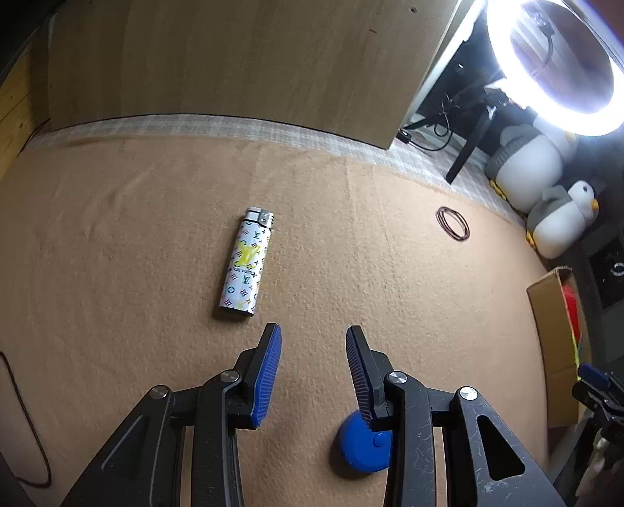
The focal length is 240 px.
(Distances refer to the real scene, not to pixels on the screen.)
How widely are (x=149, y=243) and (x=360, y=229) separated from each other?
17.5cm

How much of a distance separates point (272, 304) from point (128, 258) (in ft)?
0.38

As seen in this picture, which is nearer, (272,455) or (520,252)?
(272,455)

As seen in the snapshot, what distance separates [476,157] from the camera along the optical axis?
1.424ft

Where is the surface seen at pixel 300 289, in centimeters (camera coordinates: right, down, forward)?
(-0.8, 2.5, 16.9)

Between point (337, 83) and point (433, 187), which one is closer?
point (337, 83)

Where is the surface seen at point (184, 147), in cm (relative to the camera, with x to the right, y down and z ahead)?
(-12.9, -10.9, 20.6)

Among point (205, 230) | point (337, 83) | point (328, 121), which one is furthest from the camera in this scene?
point (328, 121)

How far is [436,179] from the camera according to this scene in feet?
1.03

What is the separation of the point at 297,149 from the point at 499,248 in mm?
317

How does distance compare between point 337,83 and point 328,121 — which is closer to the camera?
point 337,83

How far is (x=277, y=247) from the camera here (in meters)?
0.18

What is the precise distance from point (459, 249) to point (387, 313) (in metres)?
0.14

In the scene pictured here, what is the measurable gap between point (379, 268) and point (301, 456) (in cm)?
15.6

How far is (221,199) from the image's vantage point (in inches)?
7.38

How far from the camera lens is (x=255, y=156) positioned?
0.22 m

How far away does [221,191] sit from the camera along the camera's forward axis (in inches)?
7.54

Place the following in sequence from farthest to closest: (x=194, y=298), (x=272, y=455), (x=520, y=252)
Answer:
(x=520, y=252)
(x=194, y=298)
(x=272, y=455)

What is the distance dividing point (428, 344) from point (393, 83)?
0.29m

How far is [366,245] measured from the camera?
20.6 centimetres

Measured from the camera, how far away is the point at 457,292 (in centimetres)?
21.4

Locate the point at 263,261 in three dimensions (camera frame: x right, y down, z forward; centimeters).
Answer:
(-3.3, 0.5, 16.6)

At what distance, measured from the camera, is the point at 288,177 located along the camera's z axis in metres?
0.22
